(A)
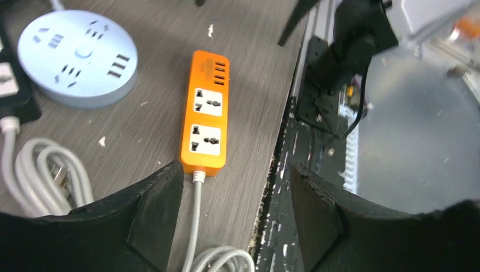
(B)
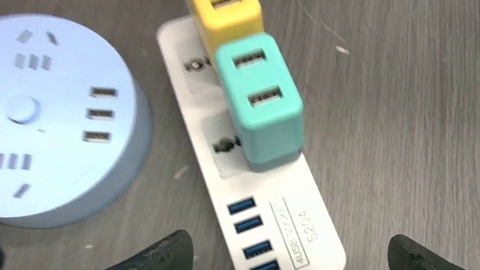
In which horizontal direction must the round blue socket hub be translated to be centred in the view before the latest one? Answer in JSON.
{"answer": "right"}

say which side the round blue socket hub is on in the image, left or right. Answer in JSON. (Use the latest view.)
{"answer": "left"}

